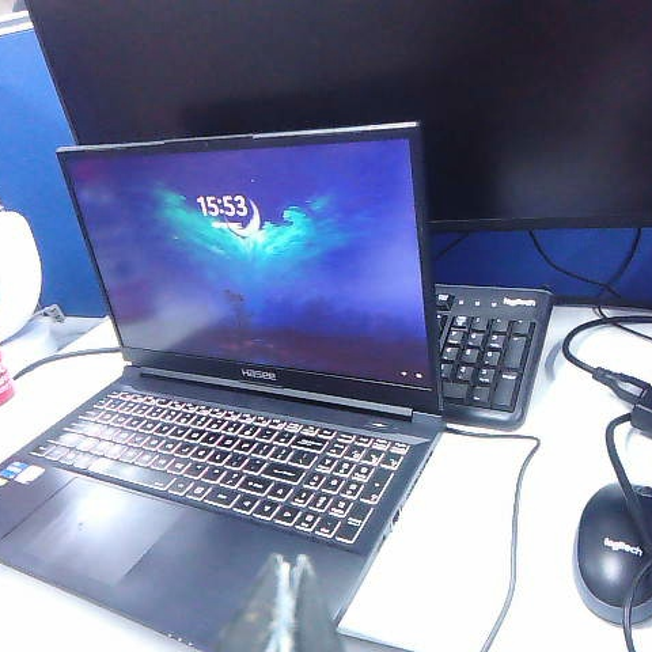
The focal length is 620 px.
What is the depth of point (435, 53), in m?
0.496
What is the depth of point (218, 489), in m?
0.472
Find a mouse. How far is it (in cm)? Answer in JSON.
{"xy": [611, 556], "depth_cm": 35.3}
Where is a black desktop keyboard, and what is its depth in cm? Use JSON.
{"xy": [493, 326], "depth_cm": 56.9}
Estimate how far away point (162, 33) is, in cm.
58.3
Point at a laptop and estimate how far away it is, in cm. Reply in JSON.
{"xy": [266, 424], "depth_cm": 54.1}
